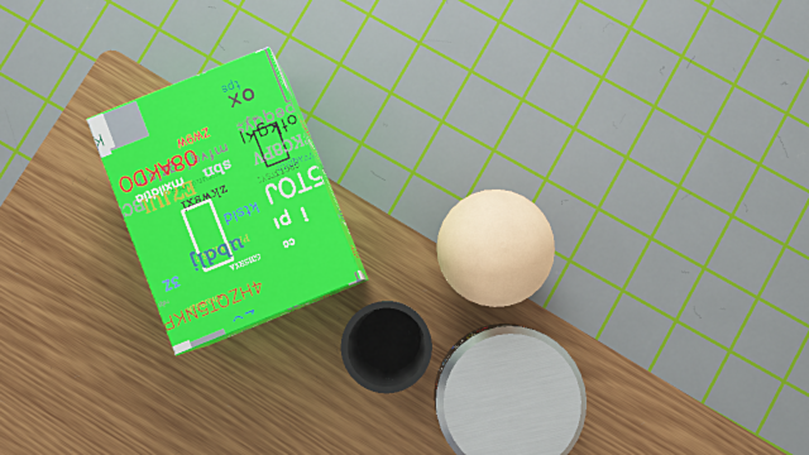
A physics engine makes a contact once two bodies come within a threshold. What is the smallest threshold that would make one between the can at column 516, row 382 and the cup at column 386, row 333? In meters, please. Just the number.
0.011
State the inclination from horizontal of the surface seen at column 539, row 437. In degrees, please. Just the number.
0
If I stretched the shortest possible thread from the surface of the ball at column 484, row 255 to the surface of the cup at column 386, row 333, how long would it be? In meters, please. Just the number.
0.024
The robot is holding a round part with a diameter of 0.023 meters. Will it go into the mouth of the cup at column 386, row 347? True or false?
true
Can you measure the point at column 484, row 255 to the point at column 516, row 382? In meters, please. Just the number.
0.078
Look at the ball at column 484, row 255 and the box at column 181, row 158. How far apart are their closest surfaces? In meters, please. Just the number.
0.043
